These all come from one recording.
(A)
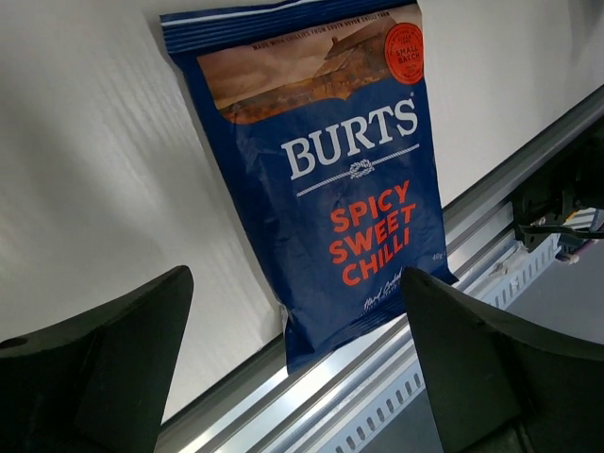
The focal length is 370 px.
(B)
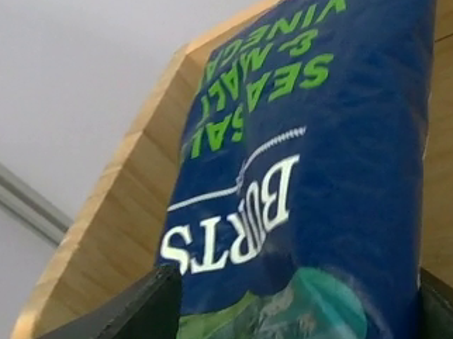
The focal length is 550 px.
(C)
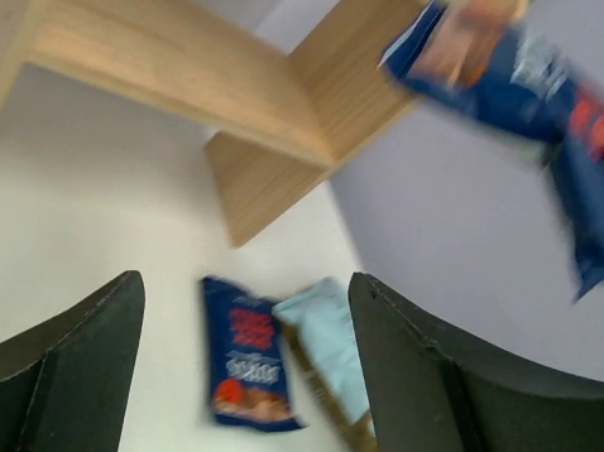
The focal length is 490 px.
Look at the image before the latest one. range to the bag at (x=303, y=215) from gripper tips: 29 mm
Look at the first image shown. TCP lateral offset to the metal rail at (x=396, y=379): right 79 mm
